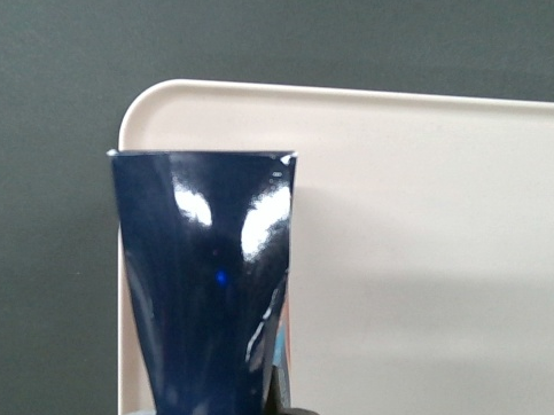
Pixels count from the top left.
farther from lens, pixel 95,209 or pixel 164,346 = pixel 95,209
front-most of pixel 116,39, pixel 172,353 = pixel 172,353
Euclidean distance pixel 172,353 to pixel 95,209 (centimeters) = 17.2
